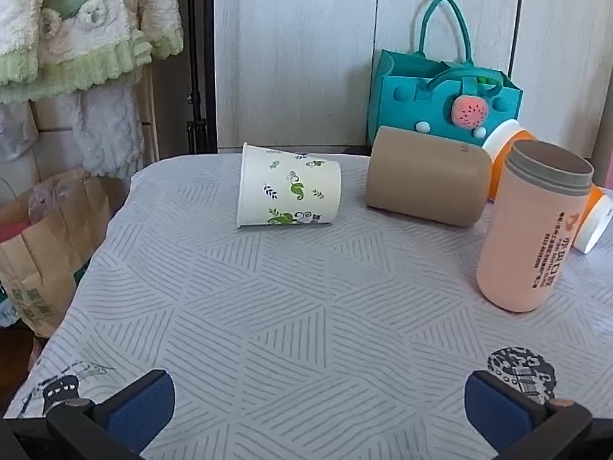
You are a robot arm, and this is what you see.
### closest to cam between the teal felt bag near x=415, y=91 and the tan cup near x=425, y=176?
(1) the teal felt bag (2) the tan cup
2

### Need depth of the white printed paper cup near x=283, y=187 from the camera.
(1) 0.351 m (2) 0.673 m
1

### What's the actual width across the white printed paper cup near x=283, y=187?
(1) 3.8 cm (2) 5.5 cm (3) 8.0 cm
3

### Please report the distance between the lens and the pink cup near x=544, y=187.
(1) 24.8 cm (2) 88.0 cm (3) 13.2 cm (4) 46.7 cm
1

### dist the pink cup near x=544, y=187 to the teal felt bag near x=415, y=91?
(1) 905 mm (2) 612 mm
2

